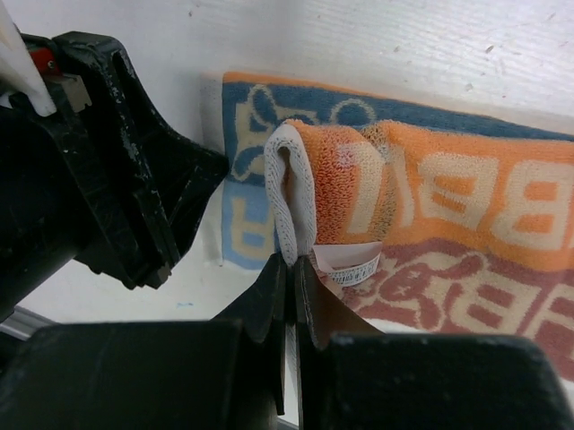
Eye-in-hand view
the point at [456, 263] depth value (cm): 19.0
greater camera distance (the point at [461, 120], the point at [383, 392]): point at [461, 120]
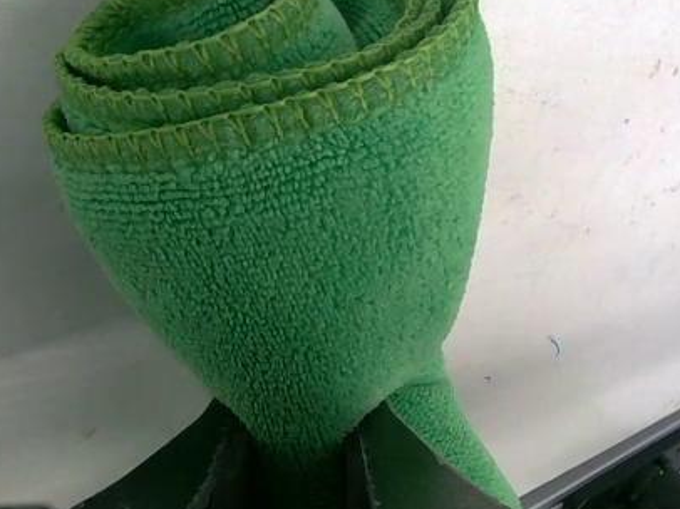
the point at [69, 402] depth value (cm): 16.1
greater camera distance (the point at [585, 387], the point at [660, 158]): point at [585, 387]
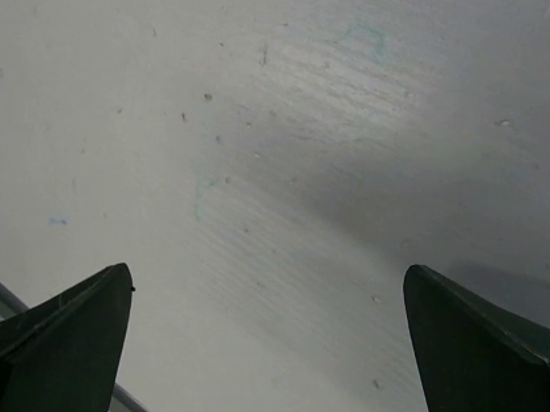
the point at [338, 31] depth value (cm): 15.7
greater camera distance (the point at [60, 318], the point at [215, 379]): point at [215, 379]
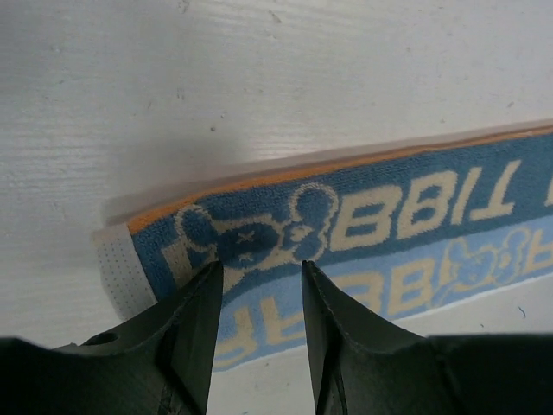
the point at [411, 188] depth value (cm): 17.4
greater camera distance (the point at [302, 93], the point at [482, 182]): point at [482, 182]
